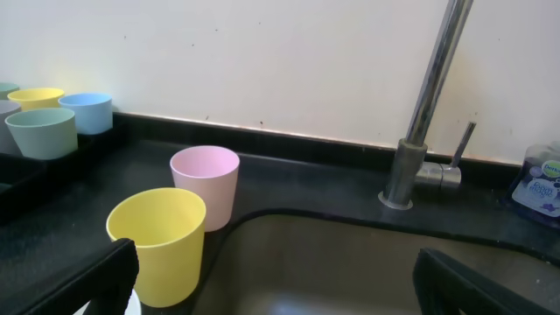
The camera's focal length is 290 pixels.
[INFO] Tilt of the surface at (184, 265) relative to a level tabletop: 84°
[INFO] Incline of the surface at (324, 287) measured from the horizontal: 1°
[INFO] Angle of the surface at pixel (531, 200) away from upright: 4°
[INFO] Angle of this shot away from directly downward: 62°
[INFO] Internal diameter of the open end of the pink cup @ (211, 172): 7 centimetres
